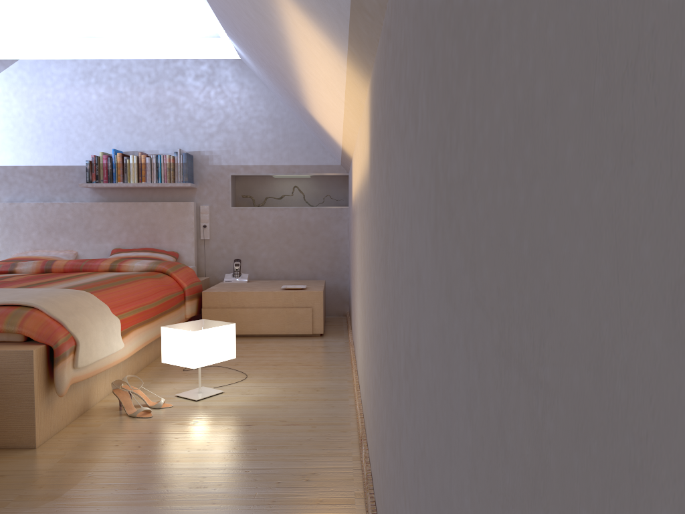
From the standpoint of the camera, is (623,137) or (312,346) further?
(312,346)

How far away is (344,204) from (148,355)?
253 centimetres

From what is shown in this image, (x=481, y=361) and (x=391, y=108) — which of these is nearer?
(x=481, y=361)

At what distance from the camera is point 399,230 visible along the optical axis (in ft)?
3.17

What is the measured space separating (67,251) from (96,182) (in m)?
0.64

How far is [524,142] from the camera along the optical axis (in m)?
0.32

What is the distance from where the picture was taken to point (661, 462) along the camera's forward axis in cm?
19

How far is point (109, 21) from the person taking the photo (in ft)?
15.1

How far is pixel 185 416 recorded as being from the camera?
2.48 metres

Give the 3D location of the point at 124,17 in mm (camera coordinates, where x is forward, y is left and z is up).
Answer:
(4516, 1657, 1826)

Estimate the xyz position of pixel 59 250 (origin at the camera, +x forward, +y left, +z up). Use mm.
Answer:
(5011, 2387, 54)

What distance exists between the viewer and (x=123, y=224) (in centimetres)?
500

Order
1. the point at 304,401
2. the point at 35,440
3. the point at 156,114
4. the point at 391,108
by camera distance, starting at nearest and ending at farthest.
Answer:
the point at 391,108 < the point at 35,440 < the point at 304,401 < the point at 156,114

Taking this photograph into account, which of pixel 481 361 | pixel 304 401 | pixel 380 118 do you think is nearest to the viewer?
pixel 481 361

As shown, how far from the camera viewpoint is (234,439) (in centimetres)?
222

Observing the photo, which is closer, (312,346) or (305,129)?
(312,346)

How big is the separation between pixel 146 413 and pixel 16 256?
304 centimetres

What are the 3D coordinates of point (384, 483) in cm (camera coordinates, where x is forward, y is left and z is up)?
(129, -9, -49)

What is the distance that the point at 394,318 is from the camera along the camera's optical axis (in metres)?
1.06

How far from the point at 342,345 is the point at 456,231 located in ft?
11.4

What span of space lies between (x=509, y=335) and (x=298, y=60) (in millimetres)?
2457

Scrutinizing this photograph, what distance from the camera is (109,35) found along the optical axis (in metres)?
4.96

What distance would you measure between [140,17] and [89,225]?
1734mm
